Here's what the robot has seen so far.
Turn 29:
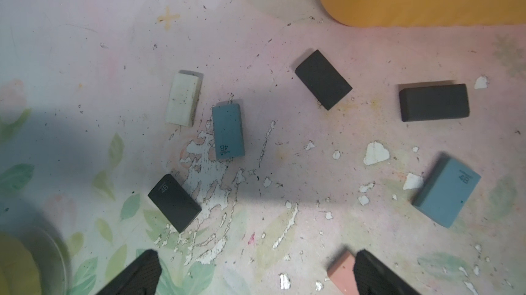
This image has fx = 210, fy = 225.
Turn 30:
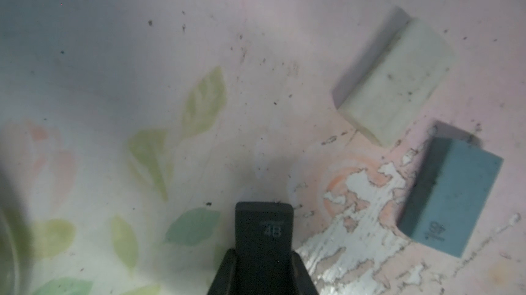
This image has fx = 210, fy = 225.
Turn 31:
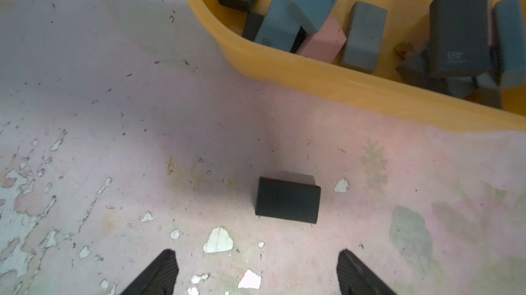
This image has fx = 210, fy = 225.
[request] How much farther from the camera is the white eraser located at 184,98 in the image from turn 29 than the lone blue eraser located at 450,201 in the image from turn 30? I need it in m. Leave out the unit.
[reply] 0.101
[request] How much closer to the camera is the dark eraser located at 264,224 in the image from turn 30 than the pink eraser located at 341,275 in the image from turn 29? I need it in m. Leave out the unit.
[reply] 0.073
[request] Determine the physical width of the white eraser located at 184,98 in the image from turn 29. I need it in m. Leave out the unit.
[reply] 0.027
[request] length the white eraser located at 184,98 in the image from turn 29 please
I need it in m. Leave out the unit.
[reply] 0.047
